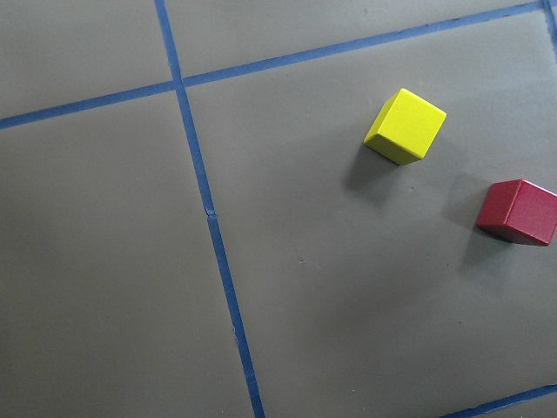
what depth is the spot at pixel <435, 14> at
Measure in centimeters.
42.5 cm

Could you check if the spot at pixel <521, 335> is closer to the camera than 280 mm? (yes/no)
no

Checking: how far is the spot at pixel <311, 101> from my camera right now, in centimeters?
41.5 cm

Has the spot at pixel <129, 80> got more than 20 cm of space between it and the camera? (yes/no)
yes

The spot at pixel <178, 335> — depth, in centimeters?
40.0 cm

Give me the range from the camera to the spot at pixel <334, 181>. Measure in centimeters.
41.4 cm

